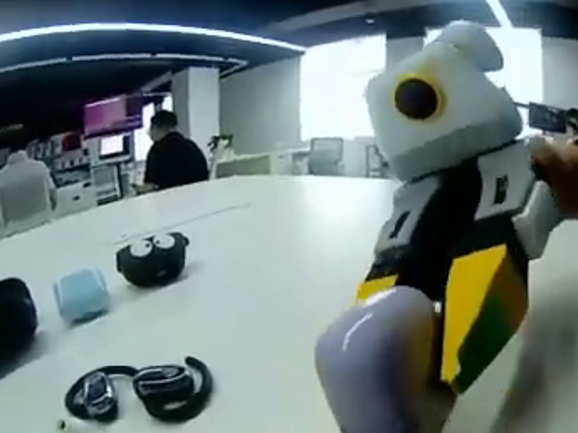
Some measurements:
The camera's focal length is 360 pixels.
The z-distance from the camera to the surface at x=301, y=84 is 587 cm.
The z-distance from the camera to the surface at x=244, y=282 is 30 cm.
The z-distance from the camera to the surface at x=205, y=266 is 35 cm.
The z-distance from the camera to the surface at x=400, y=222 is 17 cm.
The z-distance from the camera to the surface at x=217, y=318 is 24 cm.
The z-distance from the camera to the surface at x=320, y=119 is 570 cm.
